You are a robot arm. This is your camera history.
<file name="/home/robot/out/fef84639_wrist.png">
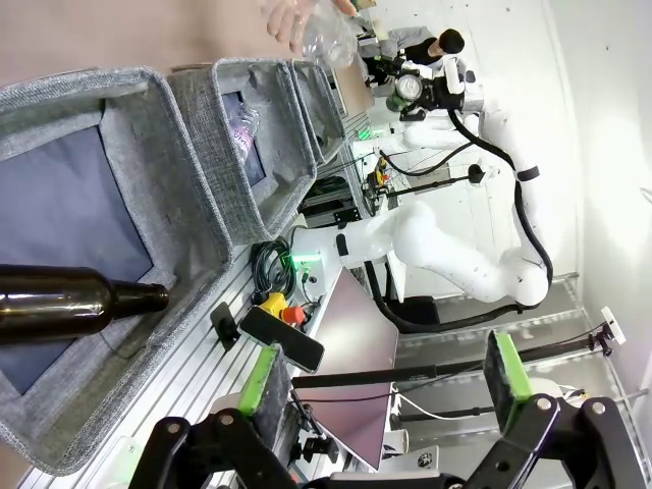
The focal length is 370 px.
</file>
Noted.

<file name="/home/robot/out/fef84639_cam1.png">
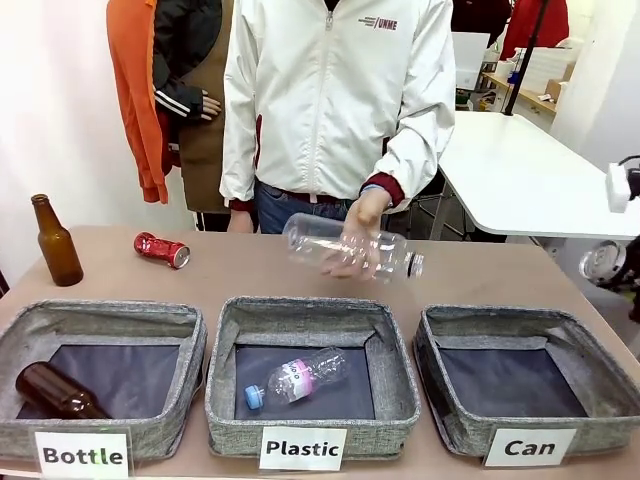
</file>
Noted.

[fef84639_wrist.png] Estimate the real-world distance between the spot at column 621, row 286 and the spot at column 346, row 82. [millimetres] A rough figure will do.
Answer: 2667
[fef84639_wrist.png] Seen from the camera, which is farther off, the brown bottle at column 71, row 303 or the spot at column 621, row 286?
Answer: spot at column 621, row 286
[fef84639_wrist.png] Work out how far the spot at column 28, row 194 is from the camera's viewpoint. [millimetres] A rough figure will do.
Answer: 230
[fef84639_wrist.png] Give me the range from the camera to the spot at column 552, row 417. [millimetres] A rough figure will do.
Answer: 81
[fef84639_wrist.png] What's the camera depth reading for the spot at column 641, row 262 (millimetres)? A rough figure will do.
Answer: 2002
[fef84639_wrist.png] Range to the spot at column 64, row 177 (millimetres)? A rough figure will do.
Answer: 269
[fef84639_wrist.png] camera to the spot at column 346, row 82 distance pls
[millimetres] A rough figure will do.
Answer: 1949
